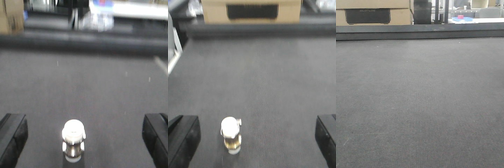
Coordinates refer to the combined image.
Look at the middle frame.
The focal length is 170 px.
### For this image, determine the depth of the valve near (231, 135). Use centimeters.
37.3 centimetres

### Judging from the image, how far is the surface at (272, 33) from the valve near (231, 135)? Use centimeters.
65.9 centimetres

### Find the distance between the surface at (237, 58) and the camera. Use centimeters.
75.4 centimetres

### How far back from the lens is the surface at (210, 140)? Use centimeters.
45.3 centimetres

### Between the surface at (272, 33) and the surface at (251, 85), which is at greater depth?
the surface at (272, 33)

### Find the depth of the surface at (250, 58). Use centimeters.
75.1 centimetres

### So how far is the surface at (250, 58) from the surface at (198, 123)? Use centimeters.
63.7 centimetres

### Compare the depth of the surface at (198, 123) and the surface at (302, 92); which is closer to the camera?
the surface at (198, 123)

